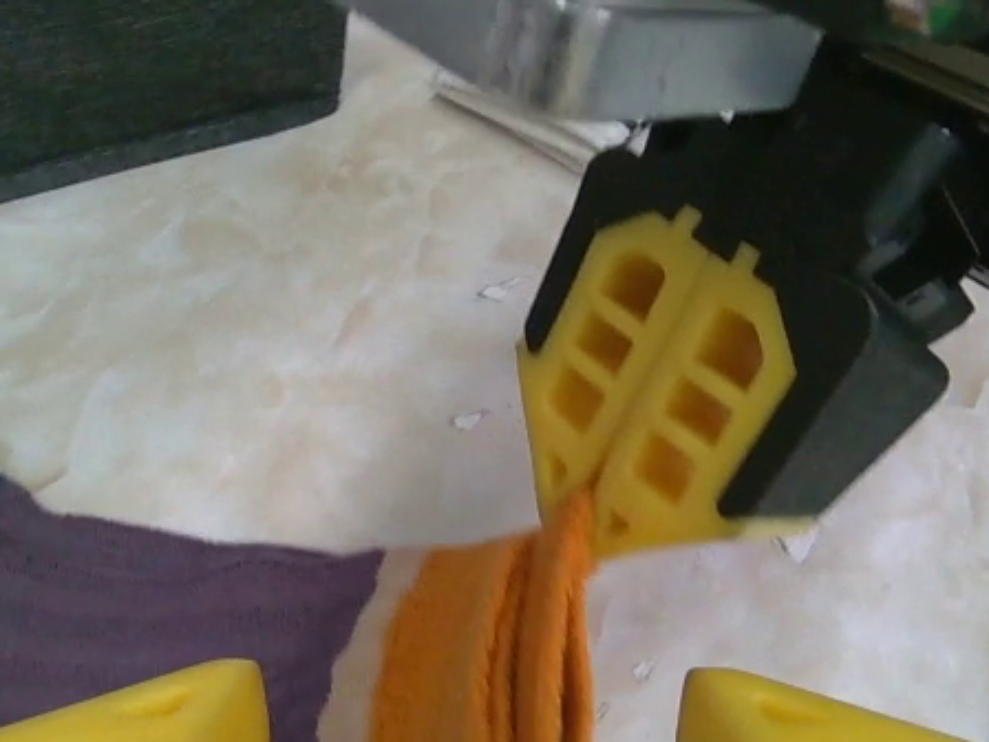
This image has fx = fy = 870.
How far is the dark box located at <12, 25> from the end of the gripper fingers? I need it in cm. I estimate 22.3cm.
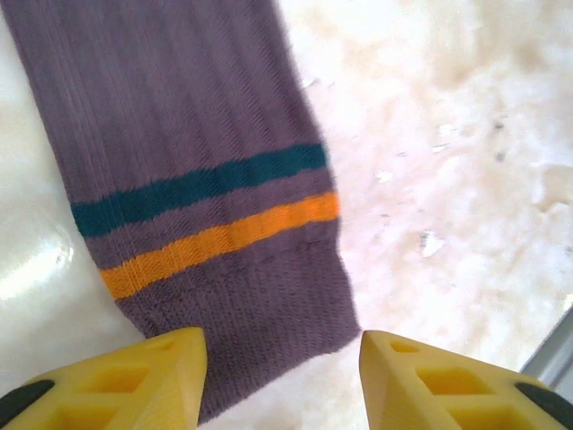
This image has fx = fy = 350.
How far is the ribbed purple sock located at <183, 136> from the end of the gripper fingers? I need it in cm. I estimate 7.5cm.
